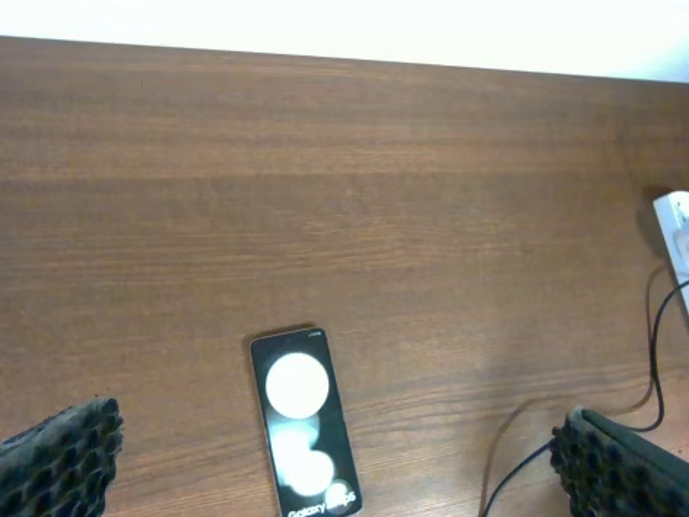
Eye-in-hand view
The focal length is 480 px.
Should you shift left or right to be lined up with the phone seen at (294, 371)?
Left.
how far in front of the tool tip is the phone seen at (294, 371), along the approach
Approximately 27.0 cm.
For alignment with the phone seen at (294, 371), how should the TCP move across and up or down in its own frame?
Left by 4.9 cm, down by 20.3 cm.
